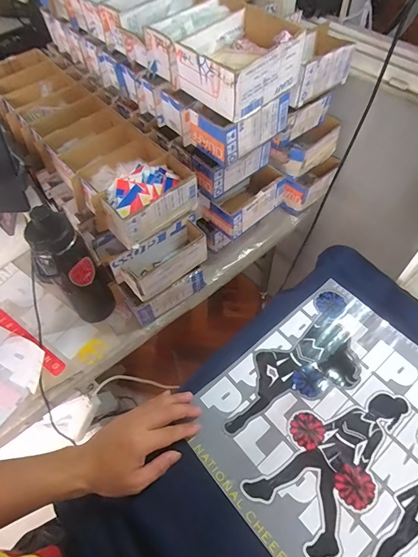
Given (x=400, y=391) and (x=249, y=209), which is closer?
(x=400, y=391)

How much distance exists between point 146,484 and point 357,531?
25.1 cm

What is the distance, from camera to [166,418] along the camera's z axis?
449mm

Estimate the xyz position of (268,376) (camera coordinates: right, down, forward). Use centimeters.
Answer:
(8.6, 14.2, 50.9)

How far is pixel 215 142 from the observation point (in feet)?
1.879

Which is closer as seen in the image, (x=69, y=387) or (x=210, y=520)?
(x=210, y=520)

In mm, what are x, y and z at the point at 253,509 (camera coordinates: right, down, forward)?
(54, 278, 421)

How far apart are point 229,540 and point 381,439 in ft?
0.748

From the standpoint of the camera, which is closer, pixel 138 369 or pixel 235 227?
pixel 235 227

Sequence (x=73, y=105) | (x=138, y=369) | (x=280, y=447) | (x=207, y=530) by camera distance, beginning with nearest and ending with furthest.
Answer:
(x=207, y=530) < (x=280, y=447) < (x=73, y=105) < (x=138, y=369)

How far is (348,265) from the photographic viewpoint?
0.620 m

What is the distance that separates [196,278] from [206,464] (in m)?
0.347

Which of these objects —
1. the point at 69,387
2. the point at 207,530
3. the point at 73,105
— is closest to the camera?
the point at 207,530

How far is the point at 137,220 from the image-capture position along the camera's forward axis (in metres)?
0.566

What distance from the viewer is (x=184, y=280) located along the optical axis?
680mm

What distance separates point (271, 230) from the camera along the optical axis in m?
0.833

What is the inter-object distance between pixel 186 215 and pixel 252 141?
0.173 meters

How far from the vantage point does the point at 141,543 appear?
40.6 cm

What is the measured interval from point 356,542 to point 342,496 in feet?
0.149

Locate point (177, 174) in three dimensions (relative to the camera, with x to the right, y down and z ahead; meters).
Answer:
(-0.058, -0.191, 0.640)

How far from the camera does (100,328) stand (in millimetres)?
722

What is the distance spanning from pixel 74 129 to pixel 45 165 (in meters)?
0.091

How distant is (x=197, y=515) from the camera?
42.0 centimetres
